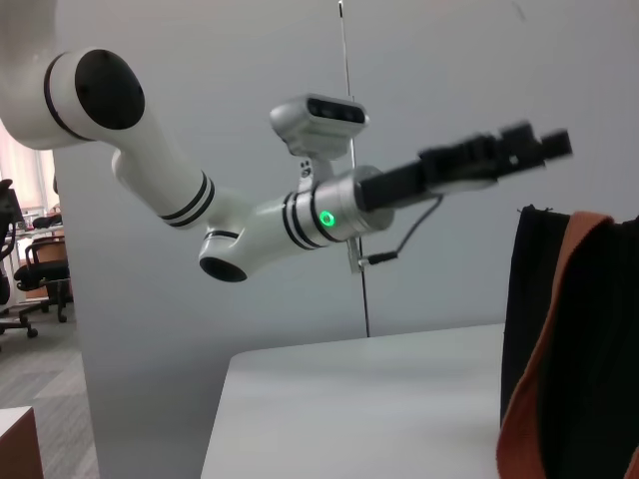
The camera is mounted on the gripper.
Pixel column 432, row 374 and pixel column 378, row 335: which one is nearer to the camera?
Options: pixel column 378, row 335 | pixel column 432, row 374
pixel column 432, row 374

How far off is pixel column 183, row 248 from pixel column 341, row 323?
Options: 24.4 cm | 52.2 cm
24.4 cm

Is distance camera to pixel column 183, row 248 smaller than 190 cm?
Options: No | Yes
Yes

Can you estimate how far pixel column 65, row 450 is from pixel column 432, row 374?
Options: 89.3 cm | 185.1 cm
185.1 cm

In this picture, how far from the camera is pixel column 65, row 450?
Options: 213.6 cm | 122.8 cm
213.6 cm

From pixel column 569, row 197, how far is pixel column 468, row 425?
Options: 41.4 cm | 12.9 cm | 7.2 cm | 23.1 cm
41.4 cm

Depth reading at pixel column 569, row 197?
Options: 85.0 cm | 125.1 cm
85.0 cm

